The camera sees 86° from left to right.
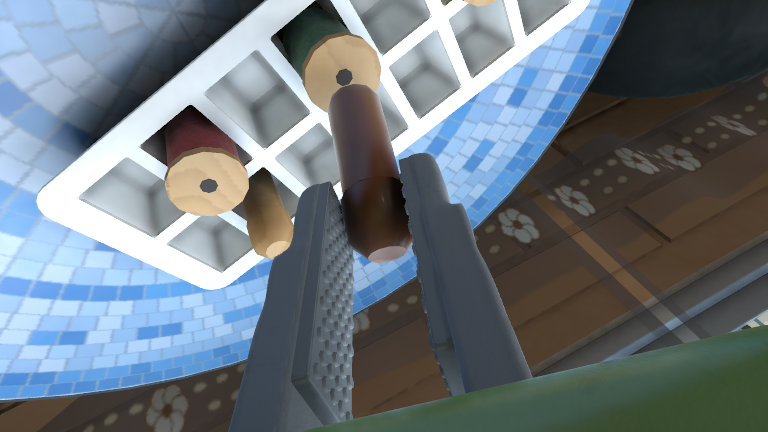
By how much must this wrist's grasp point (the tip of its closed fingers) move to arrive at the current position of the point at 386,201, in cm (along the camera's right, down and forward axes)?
(0.5, 1.0, -2.4)

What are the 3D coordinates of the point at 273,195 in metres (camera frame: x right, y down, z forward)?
(-0.057, -0.010, 0.211)

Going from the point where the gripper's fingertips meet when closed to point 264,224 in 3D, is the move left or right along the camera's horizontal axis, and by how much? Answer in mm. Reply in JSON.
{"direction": "left", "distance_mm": 52}

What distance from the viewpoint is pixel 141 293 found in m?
0.262

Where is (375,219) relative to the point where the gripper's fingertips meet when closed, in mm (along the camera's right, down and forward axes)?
(1, 15, -27)

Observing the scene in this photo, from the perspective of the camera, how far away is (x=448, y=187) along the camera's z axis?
12.61 inches

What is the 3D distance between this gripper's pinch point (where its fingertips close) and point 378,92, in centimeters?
9.5

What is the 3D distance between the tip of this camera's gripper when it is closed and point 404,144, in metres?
0.091

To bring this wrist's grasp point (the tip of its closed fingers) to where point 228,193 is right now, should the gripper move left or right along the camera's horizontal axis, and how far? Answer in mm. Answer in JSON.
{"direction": "left", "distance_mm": 62}

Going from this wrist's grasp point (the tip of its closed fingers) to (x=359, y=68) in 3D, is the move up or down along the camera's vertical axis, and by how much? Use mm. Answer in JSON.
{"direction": "up", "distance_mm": 44}

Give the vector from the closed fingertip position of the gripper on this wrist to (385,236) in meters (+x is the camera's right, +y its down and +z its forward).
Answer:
(0.004, 0.020, -0.027)

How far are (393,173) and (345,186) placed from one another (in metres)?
0.016

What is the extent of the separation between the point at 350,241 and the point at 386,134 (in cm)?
4.0

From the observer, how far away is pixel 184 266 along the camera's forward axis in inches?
8.72

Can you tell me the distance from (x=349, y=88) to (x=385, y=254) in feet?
0.198

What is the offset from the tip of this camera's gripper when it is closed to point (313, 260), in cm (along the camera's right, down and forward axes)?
(-1.3, 2.4, -4.8)

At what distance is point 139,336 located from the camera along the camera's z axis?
285 mm

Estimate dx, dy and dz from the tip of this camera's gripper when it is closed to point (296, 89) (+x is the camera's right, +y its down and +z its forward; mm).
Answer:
(-35, -42, 38)

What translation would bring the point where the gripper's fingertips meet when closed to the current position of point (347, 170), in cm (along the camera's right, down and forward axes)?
(-0.8, 0.0, -1.5)

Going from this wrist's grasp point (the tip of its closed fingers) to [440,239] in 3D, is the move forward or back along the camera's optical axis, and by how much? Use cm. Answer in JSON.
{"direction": "back", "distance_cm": 5.8}
